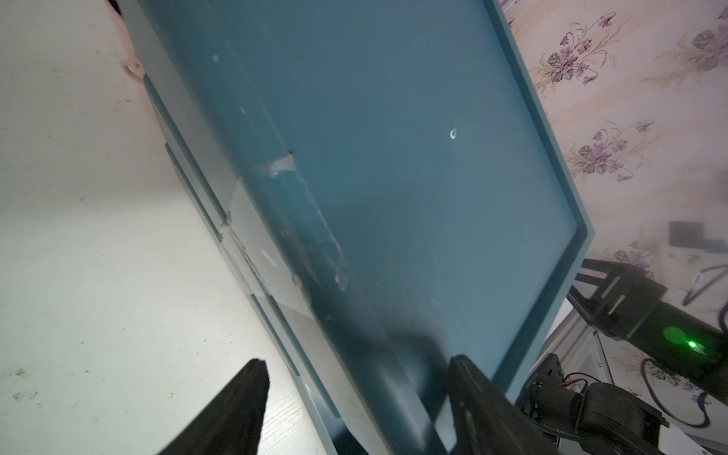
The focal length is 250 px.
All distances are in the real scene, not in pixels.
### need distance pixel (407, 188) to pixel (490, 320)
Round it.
7 centimetres

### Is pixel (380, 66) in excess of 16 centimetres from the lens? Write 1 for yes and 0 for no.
0

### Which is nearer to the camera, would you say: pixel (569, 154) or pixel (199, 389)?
Pixel (199, 389)

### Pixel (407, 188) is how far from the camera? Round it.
11 centimetres

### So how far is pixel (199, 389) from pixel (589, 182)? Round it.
81 centimetres

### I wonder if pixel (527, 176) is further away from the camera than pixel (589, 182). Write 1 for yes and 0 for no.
0

